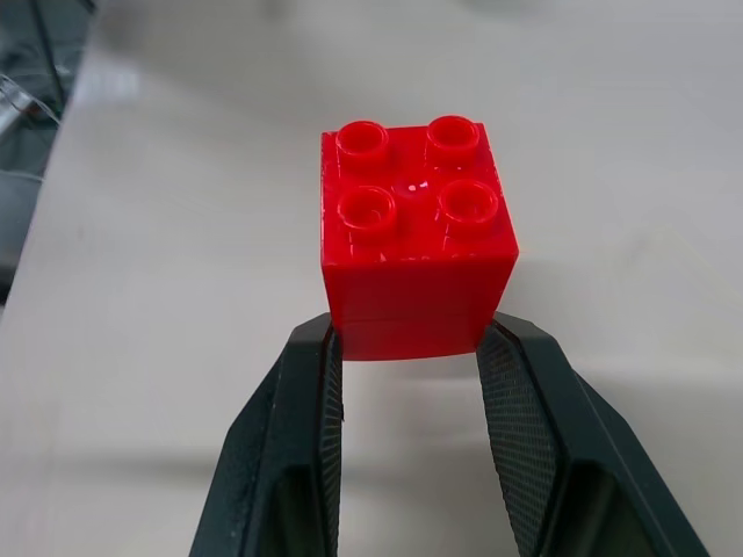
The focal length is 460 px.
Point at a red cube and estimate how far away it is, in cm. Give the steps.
Pixel: (417, 237)
Opposite edges: (322, 243), (513, 233)
Span in pixels = √((513 − 322)² + (243 − 233)²) = 191 px
Actual span ≈ 3.2 cm
Depth = focal length × actual span ÷ span in pixels = 460 × 3.2 ÷ 191 = 7.7 cm
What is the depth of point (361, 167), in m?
0.084
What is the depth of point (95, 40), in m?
0.214
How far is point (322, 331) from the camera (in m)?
0.087
